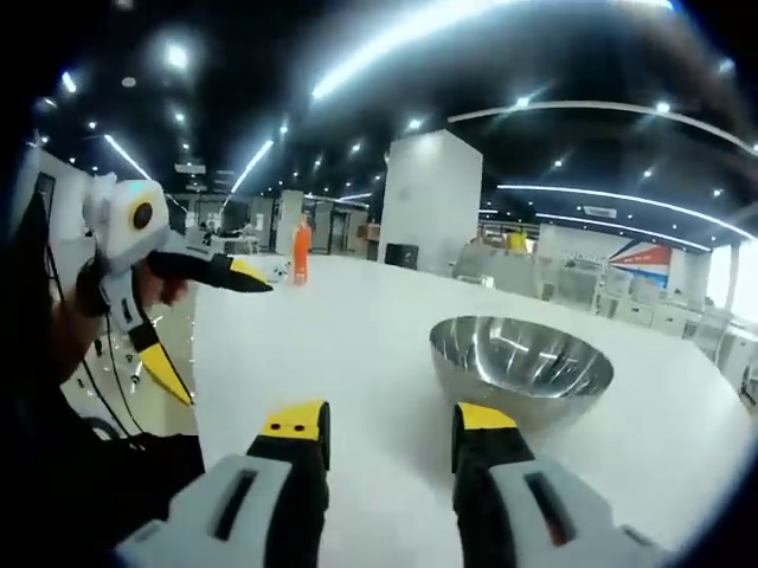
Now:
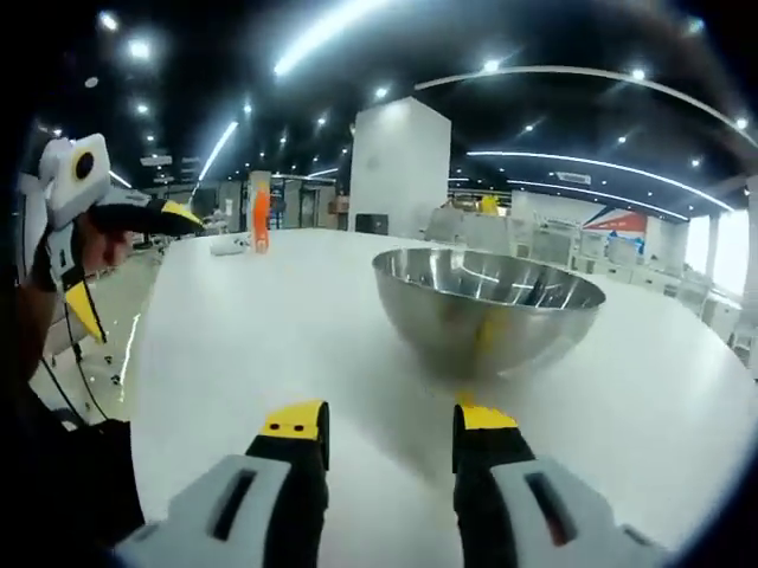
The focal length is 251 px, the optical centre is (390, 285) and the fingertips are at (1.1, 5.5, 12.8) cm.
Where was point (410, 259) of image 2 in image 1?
[458, 328]
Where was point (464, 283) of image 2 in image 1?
[500, 353]
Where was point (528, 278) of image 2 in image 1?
[555, 348]
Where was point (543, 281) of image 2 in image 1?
[566, 352]
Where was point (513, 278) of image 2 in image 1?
[541, 347]
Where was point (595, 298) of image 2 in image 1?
[606, 377]
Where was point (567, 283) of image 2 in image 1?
[587, 356]
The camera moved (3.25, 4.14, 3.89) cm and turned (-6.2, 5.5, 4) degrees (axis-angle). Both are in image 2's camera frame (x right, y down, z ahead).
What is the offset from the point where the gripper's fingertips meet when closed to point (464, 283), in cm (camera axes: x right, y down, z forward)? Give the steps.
Same point in image 1: (500, 353)
Lens distortion: too large to triangulate
Estimated depth ≈ 25.2 cm
Right of the camera ≈ 7.7 cm
Down from the camera ≈ -0.2 cm
Offset = (right, down, depth) - fingertips = (7.7, -0.2, 25.2) - (1.1, 5.5, 12.8) = (6.6, -5.7, 12.4) cm
Between the fingers? no
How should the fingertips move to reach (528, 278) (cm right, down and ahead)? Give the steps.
Same point in image 1: (555, 348)
Lens distortion: too large to triangulate
Estimated depth ≈ 22.5 cm
Right of the camera ≈ 13.9 cm
Down from the camera ≈ -0.7 cm
Offset = (right, down, depth) - fingertips = (13.9, -0.7, 22.5) - (1.1, 5.5, 12.8) = (12.8, -6.2, 9.7) cm
Between the fingers? no
